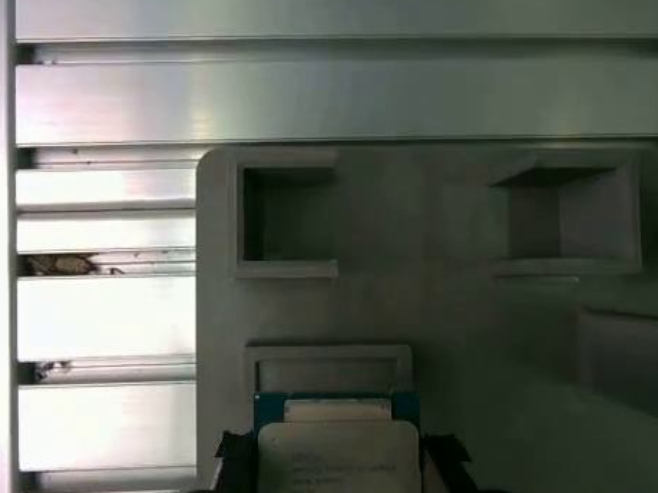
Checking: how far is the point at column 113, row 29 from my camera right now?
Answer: 21.1 centimetres.
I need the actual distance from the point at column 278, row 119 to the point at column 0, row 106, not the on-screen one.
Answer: 10.5 centimetres.
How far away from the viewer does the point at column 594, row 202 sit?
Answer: 19.3 centimetres.
